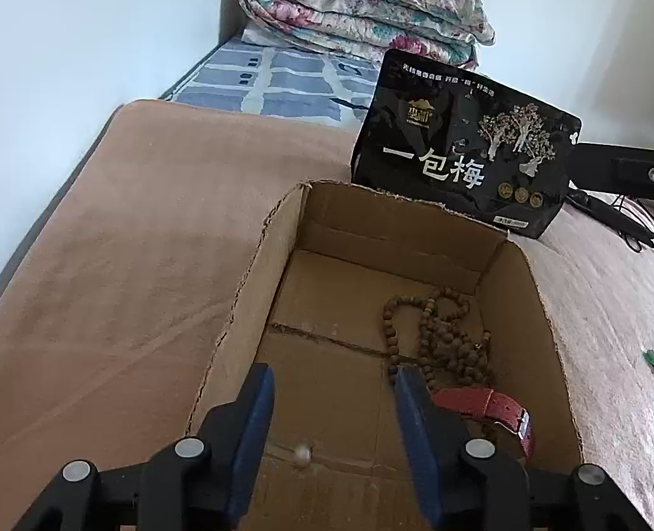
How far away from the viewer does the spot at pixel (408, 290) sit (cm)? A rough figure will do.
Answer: approx. 29 centimeters
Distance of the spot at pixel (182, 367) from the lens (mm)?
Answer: approx. 209 millimeters
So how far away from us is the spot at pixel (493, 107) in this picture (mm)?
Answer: approx. 339 millimeters
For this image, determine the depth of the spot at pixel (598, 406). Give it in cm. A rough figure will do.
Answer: approx. 24 centimeters
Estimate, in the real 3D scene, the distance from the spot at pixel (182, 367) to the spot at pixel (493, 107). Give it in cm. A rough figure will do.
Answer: approx. 36 centimeters
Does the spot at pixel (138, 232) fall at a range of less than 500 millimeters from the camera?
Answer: yes
